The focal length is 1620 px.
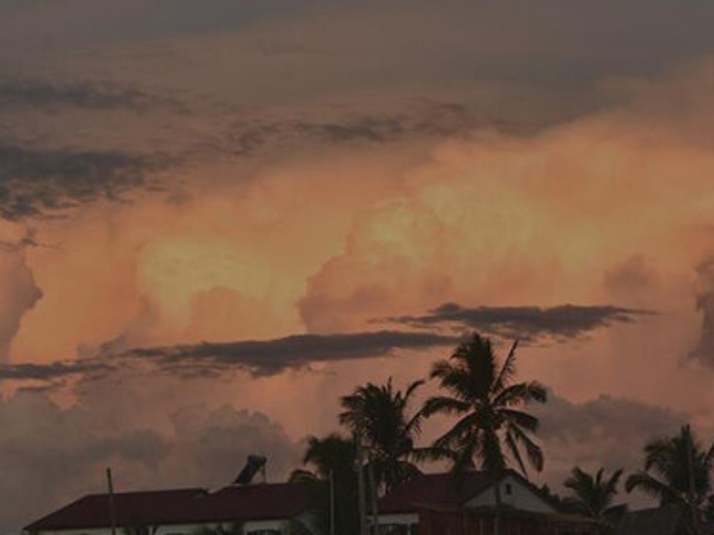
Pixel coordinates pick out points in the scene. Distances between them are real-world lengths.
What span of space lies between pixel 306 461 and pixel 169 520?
21.1 ft

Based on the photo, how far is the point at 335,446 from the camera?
67591 millimetres

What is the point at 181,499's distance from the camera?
72.0 m

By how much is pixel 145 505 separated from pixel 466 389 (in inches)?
923

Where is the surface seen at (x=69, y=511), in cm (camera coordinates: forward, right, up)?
(7337, -1298, -1100)

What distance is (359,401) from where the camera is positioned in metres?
65.1

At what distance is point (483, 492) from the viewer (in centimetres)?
7051

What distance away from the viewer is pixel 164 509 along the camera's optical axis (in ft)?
232

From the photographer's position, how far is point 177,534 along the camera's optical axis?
69124 mm

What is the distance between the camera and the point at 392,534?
70489 mm

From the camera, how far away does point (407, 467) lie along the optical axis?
2614 inches

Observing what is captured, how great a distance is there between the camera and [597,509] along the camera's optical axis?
78.1 metres

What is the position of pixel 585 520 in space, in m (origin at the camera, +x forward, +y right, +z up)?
(77.01, 10.61, -11.78)

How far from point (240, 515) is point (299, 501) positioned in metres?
2.55

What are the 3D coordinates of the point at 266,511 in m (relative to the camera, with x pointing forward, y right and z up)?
(68.74, -3.82, -10.24)
